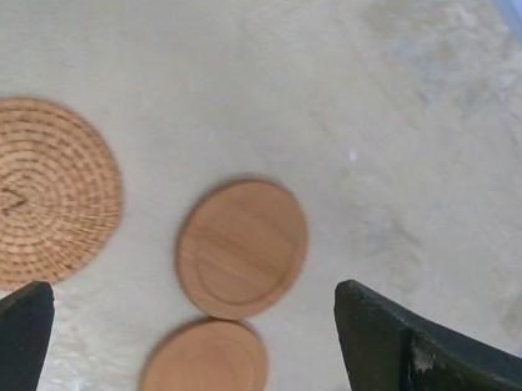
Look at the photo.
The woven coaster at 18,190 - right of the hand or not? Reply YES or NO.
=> NO
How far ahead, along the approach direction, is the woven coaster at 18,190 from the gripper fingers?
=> Around 90 millimetres
